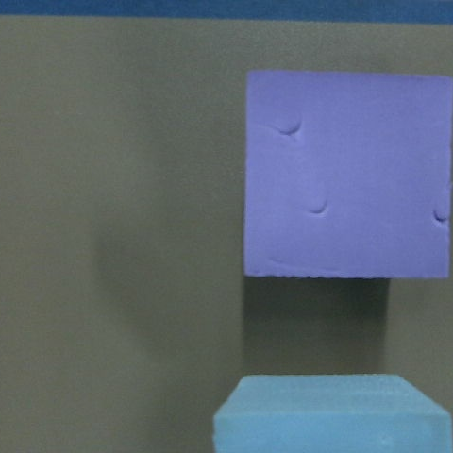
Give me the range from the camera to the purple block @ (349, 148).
It's 12.7 centimetres away.
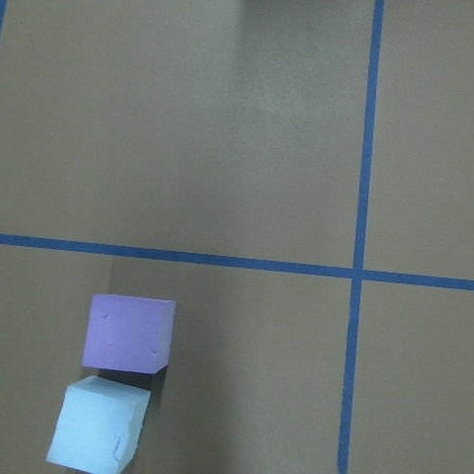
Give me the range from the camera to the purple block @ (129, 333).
It's 38.0 centimetres away.
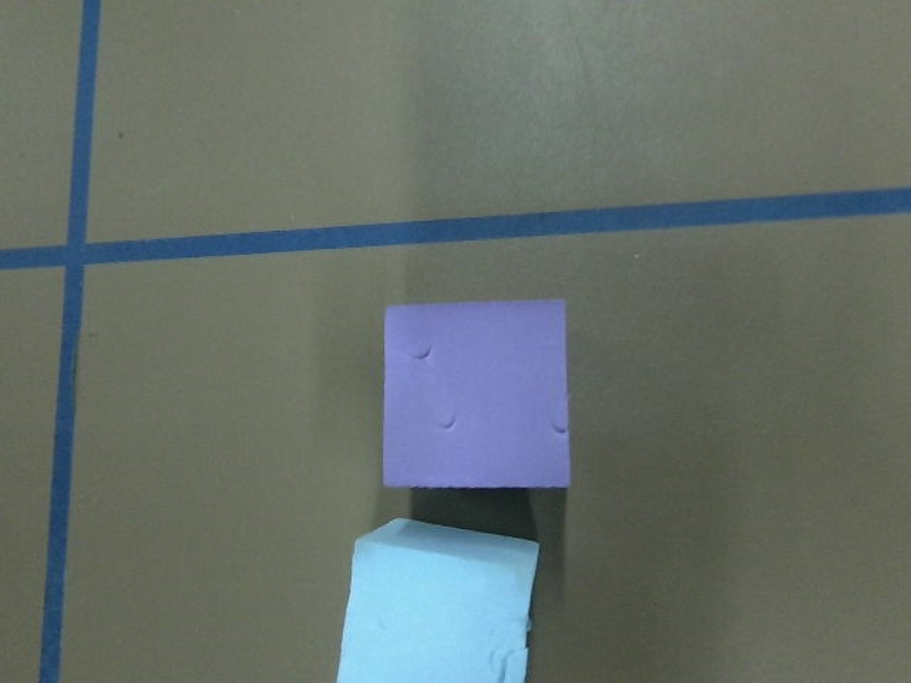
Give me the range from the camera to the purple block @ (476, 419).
It's 21.3 centimetres away.
